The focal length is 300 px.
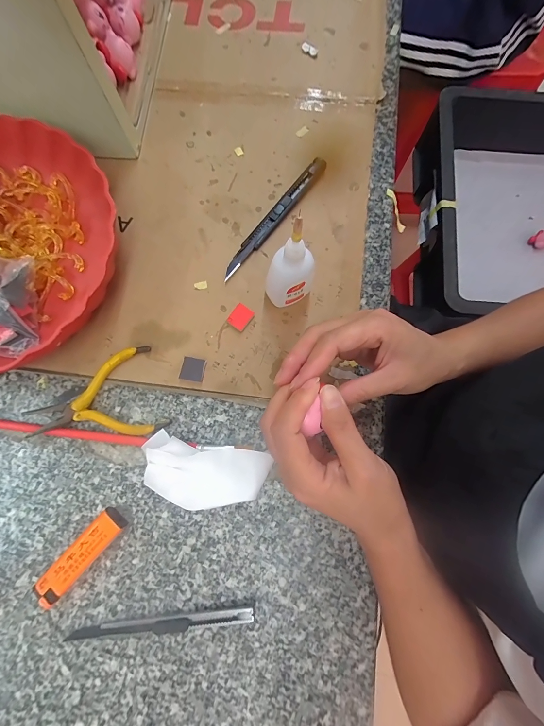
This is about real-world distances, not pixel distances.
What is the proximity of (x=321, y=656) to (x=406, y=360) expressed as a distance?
0.242 metres

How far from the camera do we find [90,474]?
0.875ft

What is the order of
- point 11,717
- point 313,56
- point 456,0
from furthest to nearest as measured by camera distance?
point 456,0, point 313,56, point 11,717

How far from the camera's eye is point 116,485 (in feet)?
0.867

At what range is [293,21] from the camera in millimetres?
361

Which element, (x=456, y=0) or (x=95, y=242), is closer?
(x=95, y=242)

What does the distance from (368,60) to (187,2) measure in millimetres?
237

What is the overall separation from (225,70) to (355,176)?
20.5 cm

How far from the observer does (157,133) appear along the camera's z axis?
1.082ft

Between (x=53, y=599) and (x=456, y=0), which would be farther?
(x=456, y=0)

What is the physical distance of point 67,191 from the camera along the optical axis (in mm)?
307

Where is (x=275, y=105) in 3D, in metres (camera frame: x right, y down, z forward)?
(0.004, -0.288, 0.333)

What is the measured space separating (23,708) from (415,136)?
1.134m

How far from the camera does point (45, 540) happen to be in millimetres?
256

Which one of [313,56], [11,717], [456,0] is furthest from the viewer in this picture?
[456,0]

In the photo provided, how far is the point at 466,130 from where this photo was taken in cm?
55.5

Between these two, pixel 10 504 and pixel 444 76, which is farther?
pixel 444 76

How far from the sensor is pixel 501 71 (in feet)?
2.075

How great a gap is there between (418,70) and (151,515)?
2.933ft

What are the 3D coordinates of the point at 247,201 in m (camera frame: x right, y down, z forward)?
(-0.025, -0.170, 0.313)

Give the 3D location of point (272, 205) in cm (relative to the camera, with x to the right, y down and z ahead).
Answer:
(0.1, -16.5, 31.1)

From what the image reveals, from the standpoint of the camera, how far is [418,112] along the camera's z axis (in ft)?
2.264

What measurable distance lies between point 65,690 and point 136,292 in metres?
0.332
